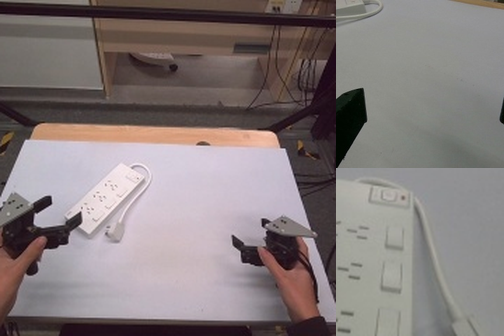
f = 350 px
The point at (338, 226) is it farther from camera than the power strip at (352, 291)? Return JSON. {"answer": true}
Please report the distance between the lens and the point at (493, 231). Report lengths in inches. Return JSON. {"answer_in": 14.6}
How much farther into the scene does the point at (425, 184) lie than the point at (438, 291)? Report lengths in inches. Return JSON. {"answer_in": 4.8}
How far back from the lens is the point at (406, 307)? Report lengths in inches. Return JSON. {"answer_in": 9.4}
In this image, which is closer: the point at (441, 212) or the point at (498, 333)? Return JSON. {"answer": "point at (498, 333)"}
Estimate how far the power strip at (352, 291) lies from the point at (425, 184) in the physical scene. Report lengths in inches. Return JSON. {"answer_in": 8.3}
